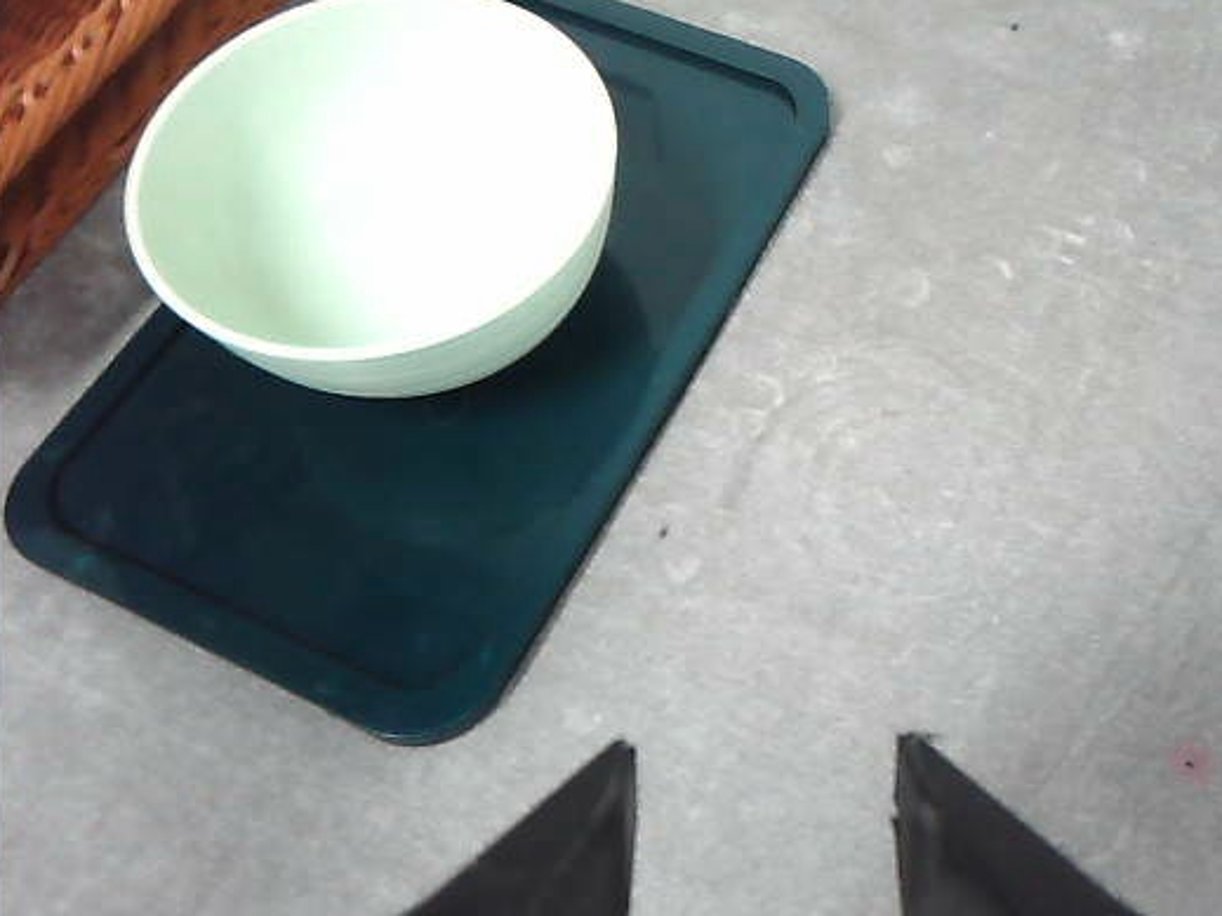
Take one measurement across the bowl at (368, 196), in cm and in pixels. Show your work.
True size ~ 12.6 cm
Edge pixels: (125, 190), (611, 190)
Size in the image = 611 - 125 = 486 px
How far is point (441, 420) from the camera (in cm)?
32.8
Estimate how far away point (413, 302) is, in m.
0.340
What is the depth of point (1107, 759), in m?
0.287
